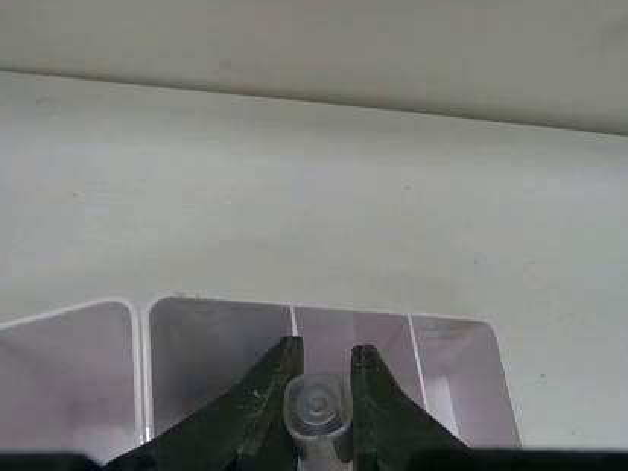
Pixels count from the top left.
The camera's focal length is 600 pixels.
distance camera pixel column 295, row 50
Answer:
356 mm
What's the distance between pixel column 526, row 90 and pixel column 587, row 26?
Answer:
57 mm
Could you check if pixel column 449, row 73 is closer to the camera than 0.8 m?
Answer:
yes
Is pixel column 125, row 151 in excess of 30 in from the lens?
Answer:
no
